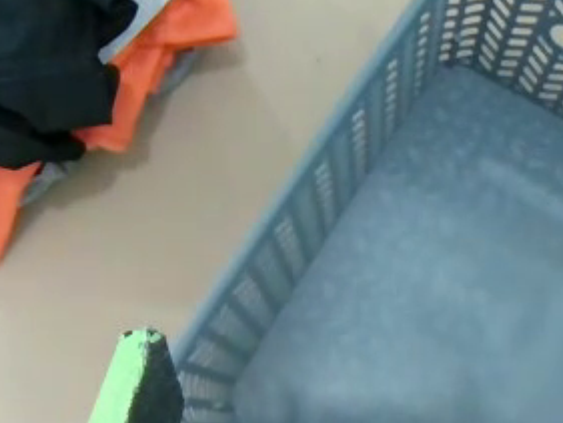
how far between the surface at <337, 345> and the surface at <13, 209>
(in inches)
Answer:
~8.6 inches
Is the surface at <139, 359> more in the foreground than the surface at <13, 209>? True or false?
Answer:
True
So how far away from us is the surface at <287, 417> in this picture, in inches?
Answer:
~16.6 inches
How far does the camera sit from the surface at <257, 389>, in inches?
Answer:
~16.9 inches
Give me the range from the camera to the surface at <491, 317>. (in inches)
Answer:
~16.8 inches
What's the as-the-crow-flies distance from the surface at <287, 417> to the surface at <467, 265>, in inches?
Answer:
~5.7 inches
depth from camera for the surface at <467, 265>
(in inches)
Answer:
~17.3 inches
